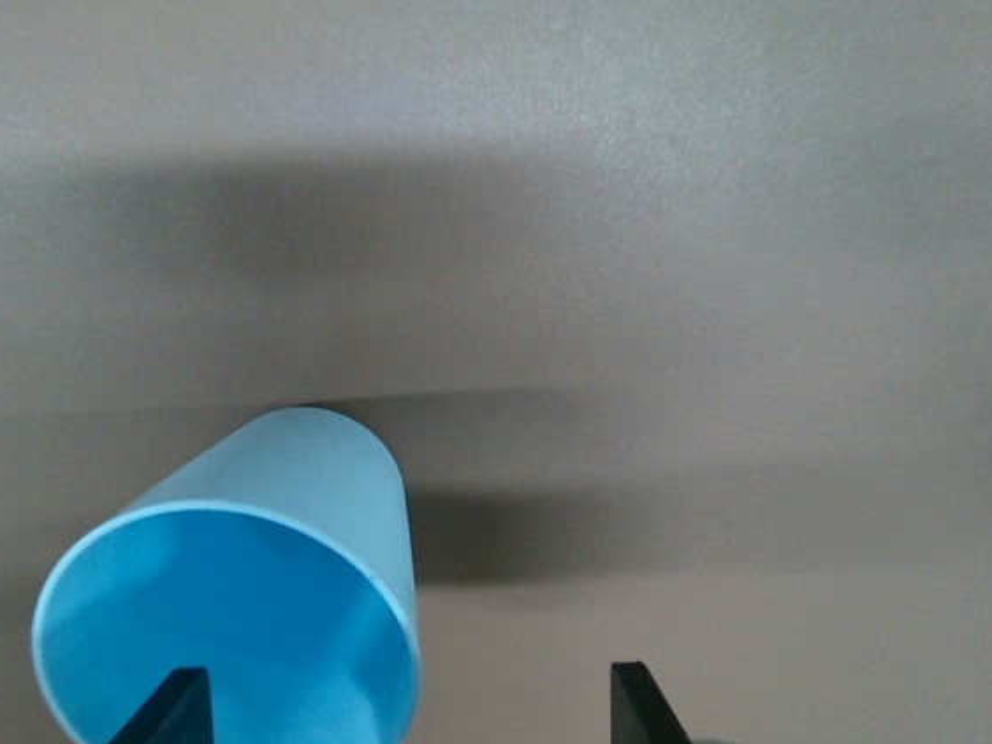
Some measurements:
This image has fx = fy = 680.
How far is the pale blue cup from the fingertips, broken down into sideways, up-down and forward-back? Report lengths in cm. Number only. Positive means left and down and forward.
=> 5, -1, 4
